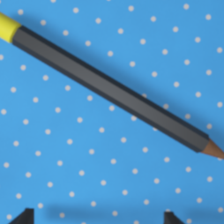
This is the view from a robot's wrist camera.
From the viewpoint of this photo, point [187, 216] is 17 cm away.
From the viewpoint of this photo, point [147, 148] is 16 cm away.
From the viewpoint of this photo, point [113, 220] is 16 cm away.
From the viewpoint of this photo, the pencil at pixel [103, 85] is 15 cm away.
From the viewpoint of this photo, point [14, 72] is 15 cm away.
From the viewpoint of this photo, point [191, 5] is 16 cm away.
